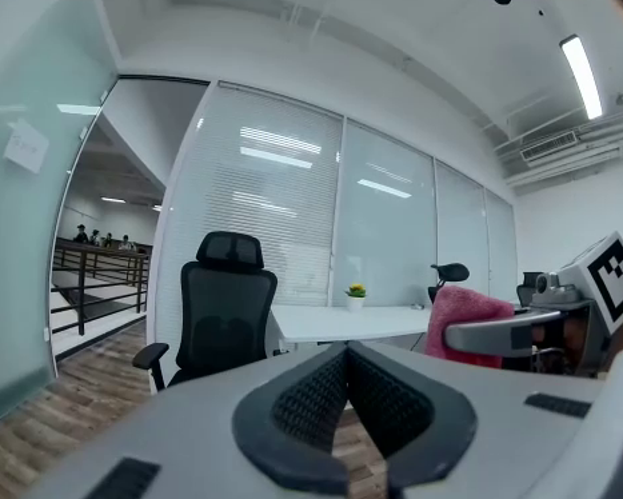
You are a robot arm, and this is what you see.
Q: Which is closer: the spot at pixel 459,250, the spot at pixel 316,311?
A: The spot at pixel 316,311
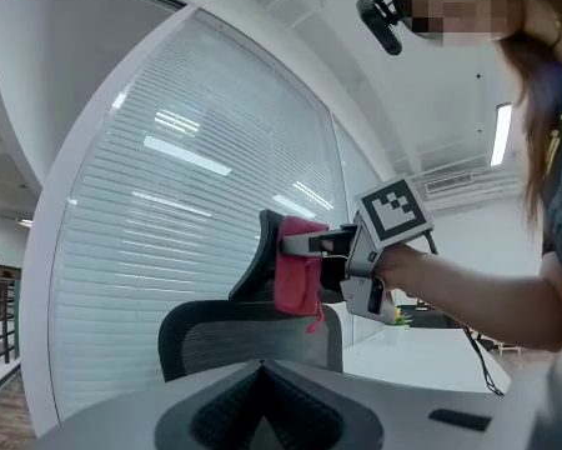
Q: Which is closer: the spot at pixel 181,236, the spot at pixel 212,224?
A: The spot at pixel 181,236
